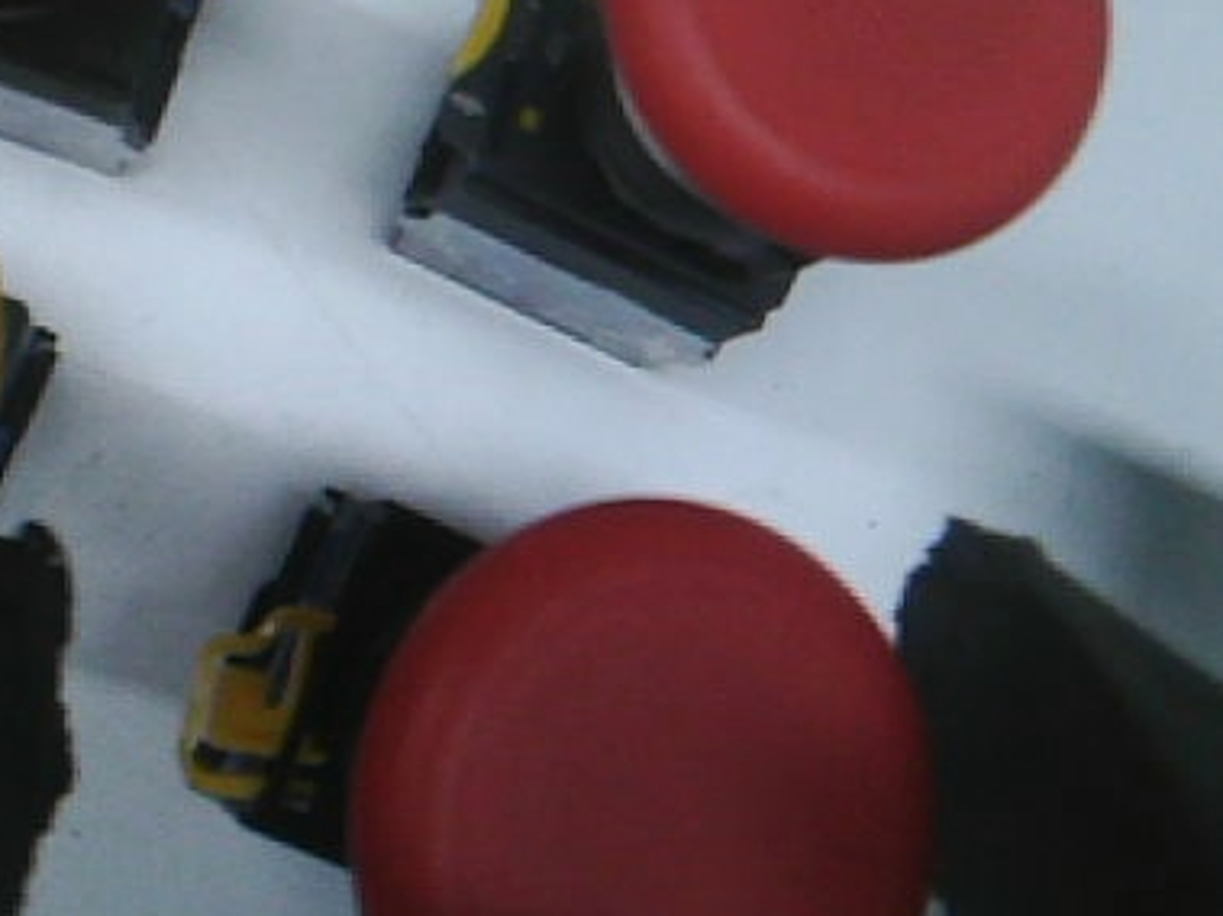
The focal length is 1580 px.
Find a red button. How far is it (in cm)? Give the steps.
Pixel: (640, 804)
Endpoints: (353, 811), (927, 811)
Size in the image = 927 - 353 = 574 px
Real size ≈ 3.7 cm
Distance from the camera = focal length * real size / size in the image = 1580 * 3.7 / 574 = 10.2 cm
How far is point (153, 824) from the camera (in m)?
0.161
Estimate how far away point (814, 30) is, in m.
0.110
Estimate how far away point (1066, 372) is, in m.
0.197
